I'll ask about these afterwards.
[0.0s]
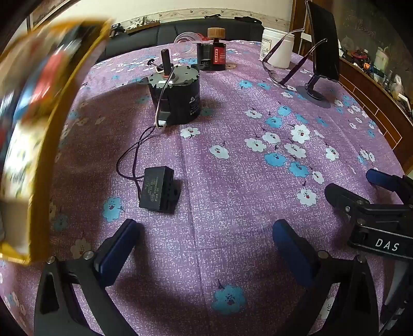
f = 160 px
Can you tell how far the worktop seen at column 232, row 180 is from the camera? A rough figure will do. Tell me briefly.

13 cm or so.

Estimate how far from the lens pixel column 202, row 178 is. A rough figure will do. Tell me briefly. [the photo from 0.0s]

Close to 13 cm.

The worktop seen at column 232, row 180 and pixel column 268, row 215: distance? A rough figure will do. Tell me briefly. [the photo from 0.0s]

It comes to 4 cm.

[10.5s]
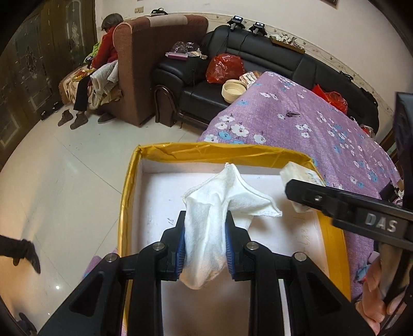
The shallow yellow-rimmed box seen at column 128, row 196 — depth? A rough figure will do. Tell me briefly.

12 cm, roughly.

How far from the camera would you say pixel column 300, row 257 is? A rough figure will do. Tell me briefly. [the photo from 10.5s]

About 6 cm from the camera.

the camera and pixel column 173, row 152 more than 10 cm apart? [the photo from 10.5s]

yes

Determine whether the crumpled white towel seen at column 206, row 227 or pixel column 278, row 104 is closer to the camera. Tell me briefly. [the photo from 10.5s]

Should be the crumpled white towel seen at column 206, row 227.

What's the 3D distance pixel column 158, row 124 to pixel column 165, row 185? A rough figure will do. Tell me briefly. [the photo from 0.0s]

About 8 cm, straight-line.

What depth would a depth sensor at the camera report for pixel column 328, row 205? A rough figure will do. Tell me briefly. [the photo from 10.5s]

8 cm.

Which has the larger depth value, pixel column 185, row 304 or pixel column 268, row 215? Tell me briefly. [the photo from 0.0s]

Pixel column 268, row 215, it's more distant.

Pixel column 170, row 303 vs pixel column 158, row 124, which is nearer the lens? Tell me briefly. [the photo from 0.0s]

pixel column 170, row 303

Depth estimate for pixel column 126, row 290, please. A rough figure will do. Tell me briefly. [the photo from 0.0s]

I'd estimate 8 cm.

